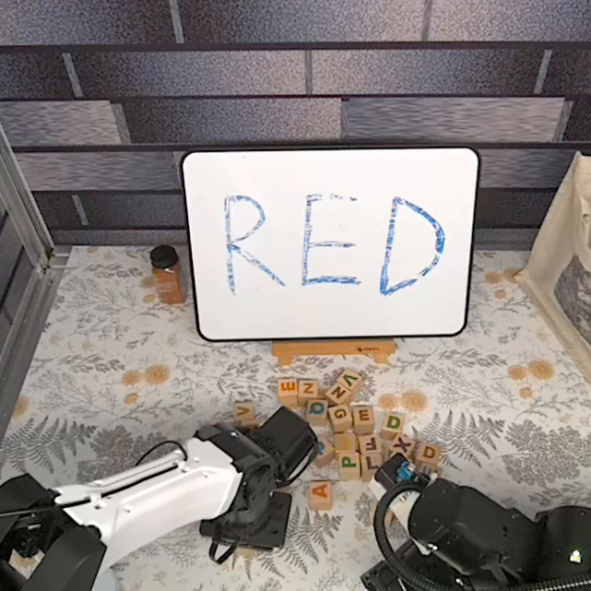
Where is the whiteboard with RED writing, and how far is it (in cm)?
(285, 243), 97.9 cm
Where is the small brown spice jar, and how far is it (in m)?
(168, 276), 1.103 m
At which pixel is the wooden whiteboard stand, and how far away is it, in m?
(285, 349), 1.043 m
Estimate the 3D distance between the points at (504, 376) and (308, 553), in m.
0.414
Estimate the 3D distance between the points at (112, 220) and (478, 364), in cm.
70.5
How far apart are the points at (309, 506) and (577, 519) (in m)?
0.456
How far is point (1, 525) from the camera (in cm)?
46.4
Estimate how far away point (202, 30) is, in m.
0.958
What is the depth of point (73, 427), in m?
1.004
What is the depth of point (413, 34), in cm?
97.1
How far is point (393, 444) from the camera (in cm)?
95.7
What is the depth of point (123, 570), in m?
0.869
